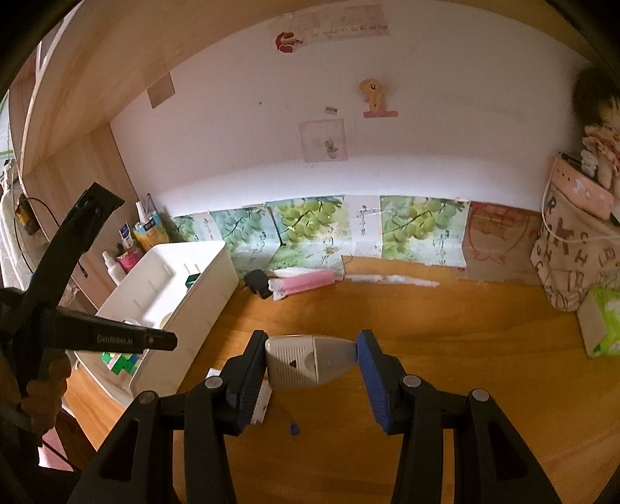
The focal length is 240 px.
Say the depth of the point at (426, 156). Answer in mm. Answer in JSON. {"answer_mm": 302}
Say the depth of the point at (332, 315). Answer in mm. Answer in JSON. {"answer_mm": 342}
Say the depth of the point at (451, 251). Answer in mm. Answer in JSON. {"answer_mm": 382}
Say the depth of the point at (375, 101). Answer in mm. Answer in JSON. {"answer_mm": 269}
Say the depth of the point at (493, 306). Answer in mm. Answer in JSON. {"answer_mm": 285}
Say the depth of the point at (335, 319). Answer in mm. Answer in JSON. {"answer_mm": 336}
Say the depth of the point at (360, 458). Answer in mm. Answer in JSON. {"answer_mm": 190}
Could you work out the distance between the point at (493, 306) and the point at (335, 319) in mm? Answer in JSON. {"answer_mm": 247}
